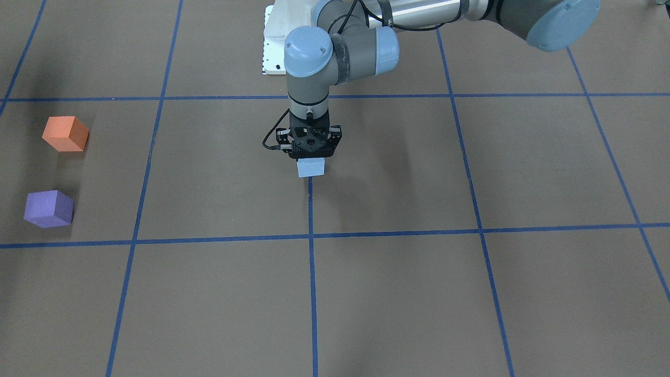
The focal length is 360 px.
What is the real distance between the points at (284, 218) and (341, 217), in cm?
13.4
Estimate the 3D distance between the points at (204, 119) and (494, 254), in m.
0.79
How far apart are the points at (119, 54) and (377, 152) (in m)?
0.77
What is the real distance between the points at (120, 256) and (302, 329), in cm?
42.8
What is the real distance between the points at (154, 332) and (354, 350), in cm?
40.6
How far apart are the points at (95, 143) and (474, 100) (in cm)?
100.2
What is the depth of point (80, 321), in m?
0.74
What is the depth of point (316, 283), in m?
0.79
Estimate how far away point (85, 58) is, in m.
1.01
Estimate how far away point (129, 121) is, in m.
0.94
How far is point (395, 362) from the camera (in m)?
0.73
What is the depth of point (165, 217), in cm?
83.8
